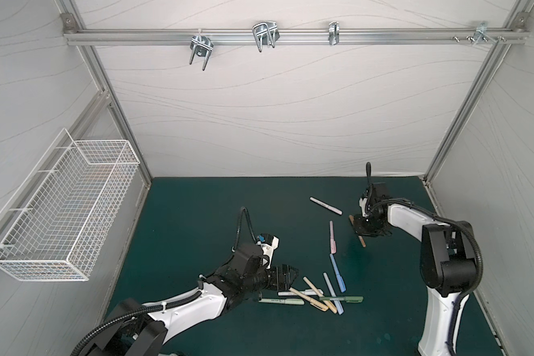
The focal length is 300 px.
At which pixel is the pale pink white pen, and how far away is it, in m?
(325, 205), 1.153 m
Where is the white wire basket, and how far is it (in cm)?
(60, 220), 70.3 cm
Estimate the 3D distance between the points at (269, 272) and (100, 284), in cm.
56.6
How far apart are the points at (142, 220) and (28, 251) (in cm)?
50.8
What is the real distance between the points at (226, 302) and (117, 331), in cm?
22.5
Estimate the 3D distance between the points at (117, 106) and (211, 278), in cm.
71.2
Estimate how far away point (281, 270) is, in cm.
77.4
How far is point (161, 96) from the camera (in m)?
0.982
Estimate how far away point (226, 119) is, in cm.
105.9
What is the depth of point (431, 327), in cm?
64.6
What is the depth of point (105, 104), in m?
0.923
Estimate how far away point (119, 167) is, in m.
0.729
